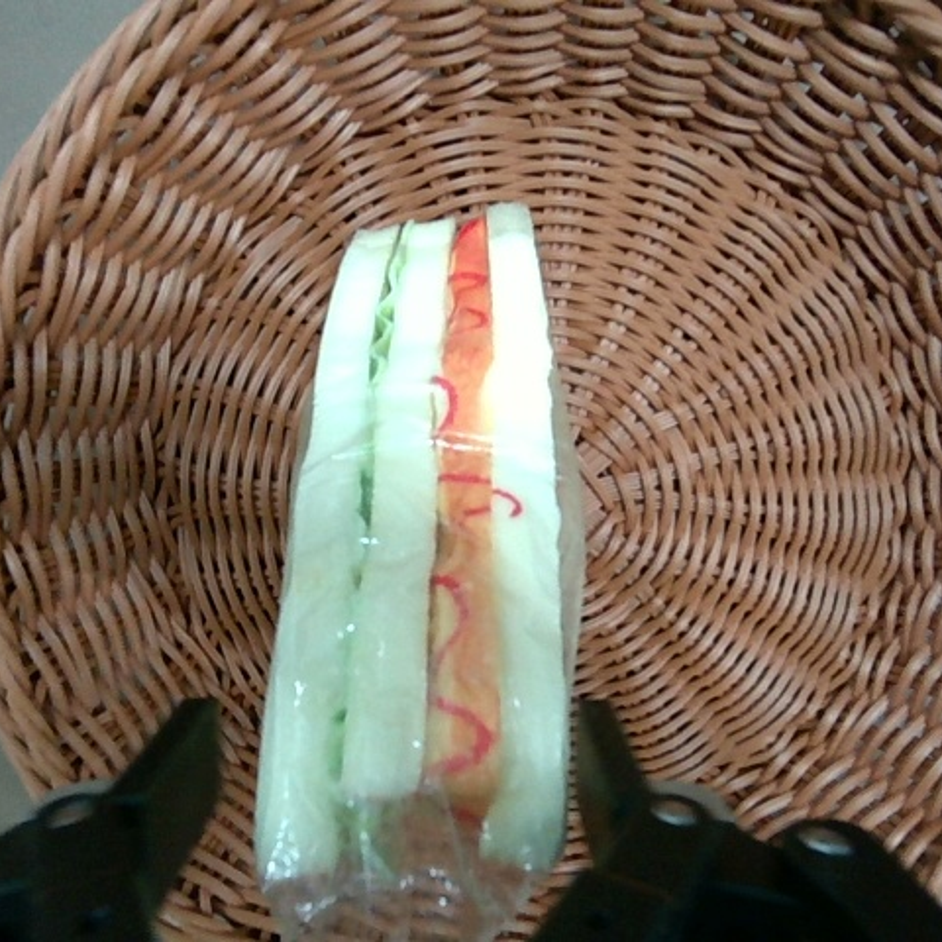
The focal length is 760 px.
### What's the move from fingertips to the basket at (768, 493), per gripper axis? Reply in plain English.
Relative to the jaws and in their own frame, the basket at (768, 493) is 10.2cm right, 3.9cm up and 6.2cm forward.

### How far to the side of the end effector does the sandwich at (424, 570) lie? Reply in plain English.
In the left-right direction, the sandwich at (424, 570) is displaced from the claw by 0.6cm right.

